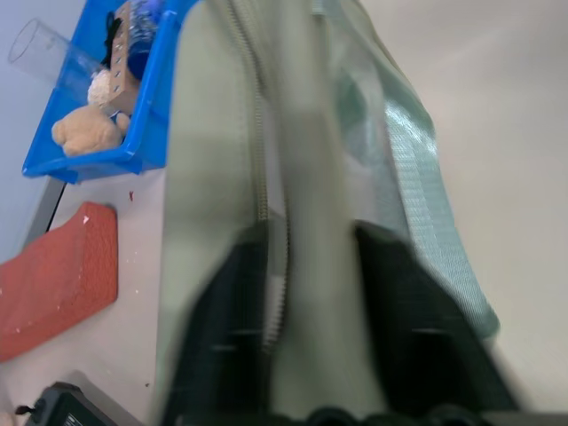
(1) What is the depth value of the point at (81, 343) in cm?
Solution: 38.4 centimetres
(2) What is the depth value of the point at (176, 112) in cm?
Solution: 12.4 centimetres
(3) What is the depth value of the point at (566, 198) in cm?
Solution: 19.0 centimetres
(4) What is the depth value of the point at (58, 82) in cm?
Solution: 45.1 centimetres
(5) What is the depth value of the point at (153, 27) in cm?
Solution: 43.8 centimetres
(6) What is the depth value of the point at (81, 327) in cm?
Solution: 39.3 centimetres
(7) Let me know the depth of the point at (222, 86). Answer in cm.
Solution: 12.2 centimetres
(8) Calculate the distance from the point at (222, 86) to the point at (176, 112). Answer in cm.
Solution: 1.9 centimetres
